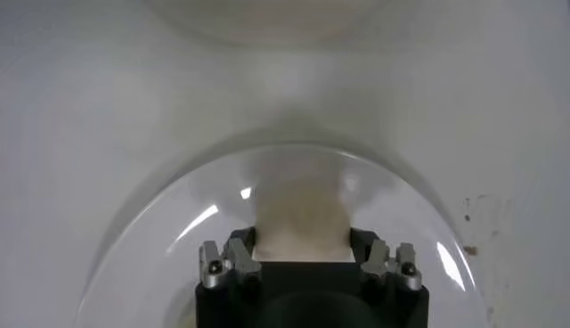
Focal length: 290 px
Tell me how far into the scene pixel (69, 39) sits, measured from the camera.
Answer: 24.3 centimetres, roughly.
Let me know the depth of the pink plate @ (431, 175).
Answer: I can't find the pink plate in this picture.
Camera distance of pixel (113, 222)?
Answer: About 23.2 centimetres.
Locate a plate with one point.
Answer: (170, 241)
